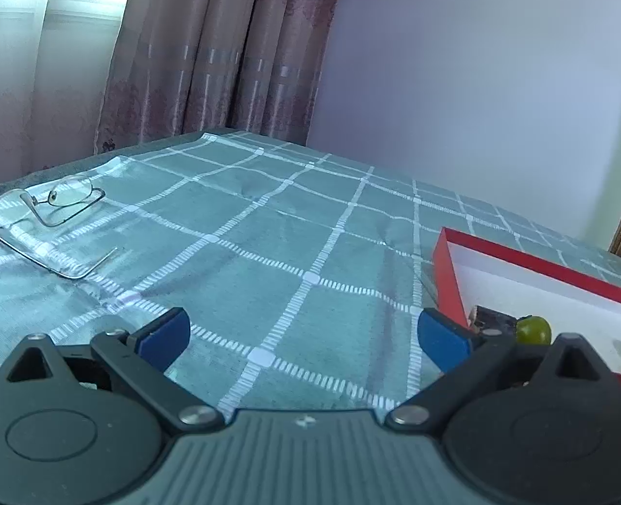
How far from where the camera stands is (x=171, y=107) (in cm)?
79.9

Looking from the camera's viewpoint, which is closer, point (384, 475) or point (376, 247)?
point (384, 475)

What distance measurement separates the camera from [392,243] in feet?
1.22

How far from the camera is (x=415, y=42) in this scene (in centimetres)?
104.4

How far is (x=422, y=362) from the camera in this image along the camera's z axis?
0.705 ft

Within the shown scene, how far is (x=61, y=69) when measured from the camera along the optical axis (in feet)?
1.95

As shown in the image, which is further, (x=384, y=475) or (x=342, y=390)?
(x=342, y=390)

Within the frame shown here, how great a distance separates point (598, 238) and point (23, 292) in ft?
4.35

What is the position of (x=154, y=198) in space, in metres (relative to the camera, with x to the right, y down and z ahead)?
(-0.152, -0.050, 0.327)

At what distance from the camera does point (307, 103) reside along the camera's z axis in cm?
128.6

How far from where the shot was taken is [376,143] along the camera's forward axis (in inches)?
48.45

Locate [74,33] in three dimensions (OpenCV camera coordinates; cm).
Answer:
(-53.7, -48.3, 57.6)

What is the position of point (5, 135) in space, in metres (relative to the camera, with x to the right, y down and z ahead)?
(-0.636, -0.227, 0.522)

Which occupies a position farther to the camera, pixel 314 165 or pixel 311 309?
pixel 314 165

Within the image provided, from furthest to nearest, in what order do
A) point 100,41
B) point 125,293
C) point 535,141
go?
point 535,141, point 100,41, point 125,293

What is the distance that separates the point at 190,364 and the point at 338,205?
307mm

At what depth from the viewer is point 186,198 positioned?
347 mm

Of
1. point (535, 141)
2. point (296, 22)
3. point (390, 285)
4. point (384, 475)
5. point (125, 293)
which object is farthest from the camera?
point (296, 22)

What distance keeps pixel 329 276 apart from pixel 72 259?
19.2 cm

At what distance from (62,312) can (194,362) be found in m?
0.08

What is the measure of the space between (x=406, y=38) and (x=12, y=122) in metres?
1.19

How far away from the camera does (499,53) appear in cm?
92.3

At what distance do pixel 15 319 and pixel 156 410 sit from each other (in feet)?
0.48
